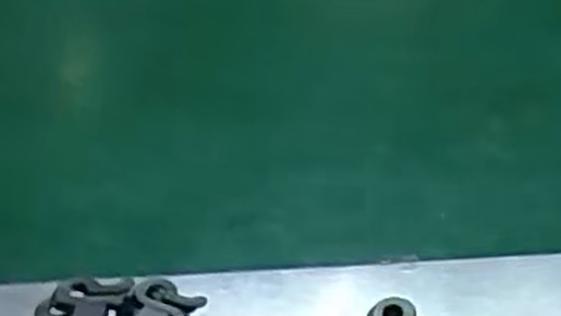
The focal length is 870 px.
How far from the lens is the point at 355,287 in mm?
465

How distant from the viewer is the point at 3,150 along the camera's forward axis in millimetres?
1454

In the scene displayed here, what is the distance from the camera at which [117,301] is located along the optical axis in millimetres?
440

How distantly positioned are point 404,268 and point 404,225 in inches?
7.57

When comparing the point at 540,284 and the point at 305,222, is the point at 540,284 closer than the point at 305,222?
Yes

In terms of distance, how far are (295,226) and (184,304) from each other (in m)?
0.300

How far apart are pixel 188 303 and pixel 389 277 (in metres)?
0.113

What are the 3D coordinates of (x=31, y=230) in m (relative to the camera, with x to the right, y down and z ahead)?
(-0.398, 0.118, 1.448)

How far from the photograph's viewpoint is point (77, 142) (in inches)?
52.87

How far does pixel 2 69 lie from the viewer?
1411 millimetres

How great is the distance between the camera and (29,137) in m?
1.446

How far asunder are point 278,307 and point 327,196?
0.814 feet

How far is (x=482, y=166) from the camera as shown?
2.171ft

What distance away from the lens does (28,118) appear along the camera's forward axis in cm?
140.9

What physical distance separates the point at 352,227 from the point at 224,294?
24.0cm

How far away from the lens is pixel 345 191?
692 mm

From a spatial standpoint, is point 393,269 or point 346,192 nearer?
point 393,269

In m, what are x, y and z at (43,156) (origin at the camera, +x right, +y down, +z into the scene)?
(-0.368, -0.001, 1.408)

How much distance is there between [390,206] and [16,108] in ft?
2.896

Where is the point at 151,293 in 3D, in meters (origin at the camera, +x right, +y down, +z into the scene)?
(-0.064, 0.069, 0.445)
